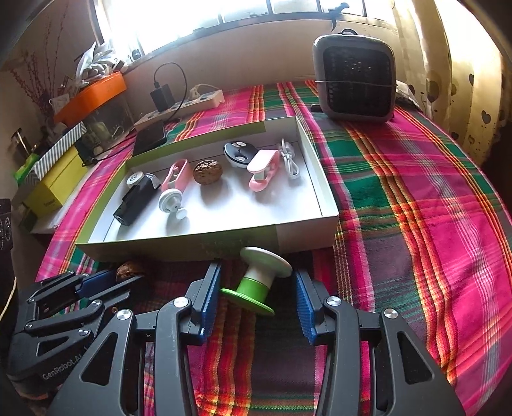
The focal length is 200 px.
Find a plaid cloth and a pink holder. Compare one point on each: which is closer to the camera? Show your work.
Plaid cloth: at (415, 227), depth ≈ 12.1 cm
Pink holder: at (264, 165), depth ≈ 16.4 cm
Comparison: 12.1 < 16.4
Closer: plaid cloth
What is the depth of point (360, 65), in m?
0.170
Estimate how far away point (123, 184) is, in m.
0.227
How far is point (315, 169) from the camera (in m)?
0.150
